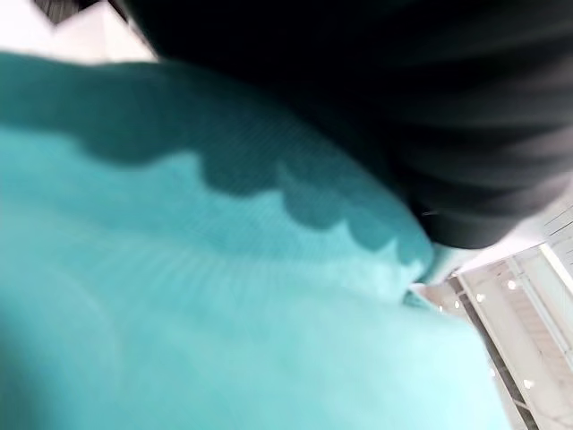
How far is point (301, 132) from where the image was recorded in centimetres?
7.0

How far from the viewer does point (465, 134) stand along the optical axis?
0.062 metres

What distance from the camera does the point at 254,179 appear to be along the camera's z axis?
0.206ft

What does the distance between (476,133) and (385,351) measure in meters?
0.054

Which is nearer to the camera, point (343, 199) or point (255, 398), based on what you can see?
point (255, 398)

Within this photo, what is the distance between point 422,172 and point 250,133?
0.047m

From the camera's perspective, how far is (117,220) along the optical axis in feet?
0.175

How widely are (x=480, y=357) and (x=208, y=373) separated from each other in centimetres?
8.0

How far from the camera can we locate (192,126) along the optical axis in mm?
61

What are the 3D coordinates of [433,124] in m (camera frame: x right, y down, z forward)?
(0.032, -0.023, 0.062)

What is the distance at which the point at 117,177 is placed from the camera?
0.054m

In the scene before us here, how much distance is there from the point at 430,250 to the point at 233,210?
64 millimetres

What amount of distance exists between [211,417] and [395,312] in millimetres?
47

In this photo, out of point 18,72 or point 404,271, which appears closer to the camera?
point 18,72

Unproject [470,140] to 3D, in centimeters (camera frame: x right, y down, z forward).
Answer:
(4.1, -1.9, 6.3)

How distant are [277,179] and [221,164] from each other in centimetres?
1.3

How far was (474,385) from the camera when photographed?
0.251ft

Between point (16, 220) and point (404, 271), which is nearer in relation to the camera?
point (16, 220)

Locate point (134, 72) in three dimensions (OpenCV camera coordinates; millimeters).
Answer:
(-36, -34, 62)

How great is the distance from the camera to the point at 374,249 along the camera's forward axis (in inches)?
2.80

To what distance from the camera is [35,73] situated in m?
0.055
